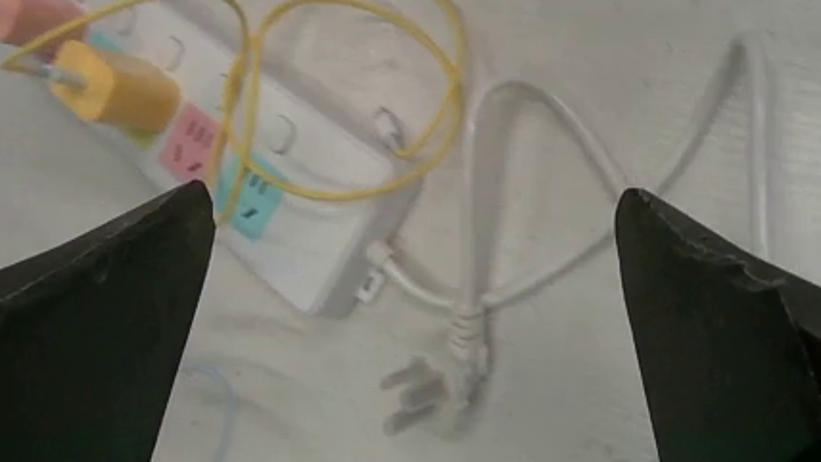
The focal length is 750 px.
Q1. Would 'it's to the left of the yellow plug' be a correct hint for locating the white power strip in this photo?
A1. No

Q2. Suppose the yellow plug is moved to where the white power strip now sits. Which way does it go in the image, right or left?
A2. Right

